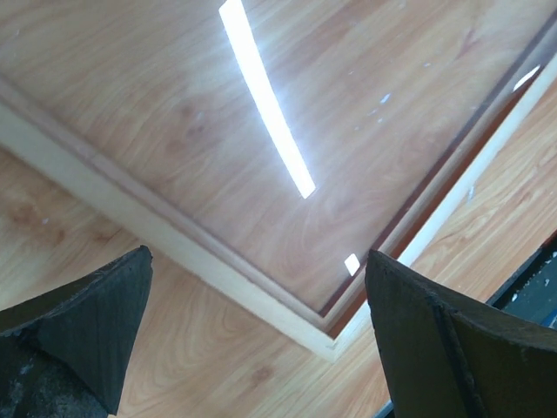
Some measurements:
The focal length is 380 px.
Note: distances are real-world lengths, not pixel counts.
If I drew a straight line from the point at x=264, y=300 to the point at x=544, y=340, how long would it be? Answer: 16.4cm.
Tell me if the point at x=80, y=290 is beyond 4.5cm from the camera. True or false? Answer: True.
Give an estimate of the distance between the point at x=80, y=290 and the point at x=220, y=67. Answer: 13.9cm.
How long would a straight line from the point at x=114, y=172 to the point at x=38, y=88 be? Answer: 4.9cm.
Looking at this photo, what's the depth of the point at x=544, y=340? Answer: 6.8cm.
